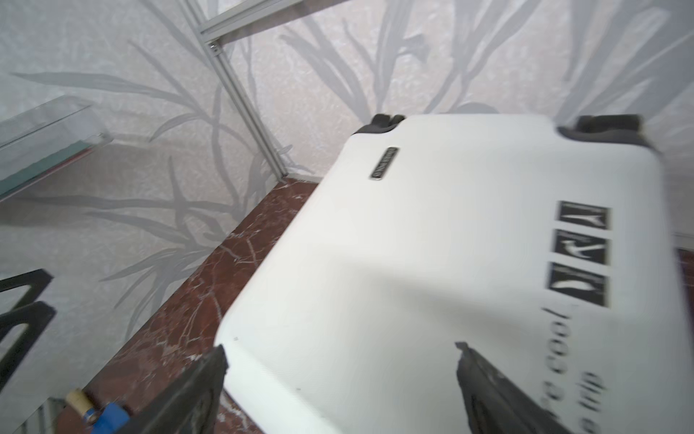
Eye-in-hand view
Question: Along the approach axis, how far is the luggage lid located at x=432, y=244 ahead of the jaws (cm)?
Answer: 10.5 cm

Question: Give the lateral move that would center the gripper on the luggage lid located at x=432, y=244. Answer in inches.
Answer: right by 3.1 in

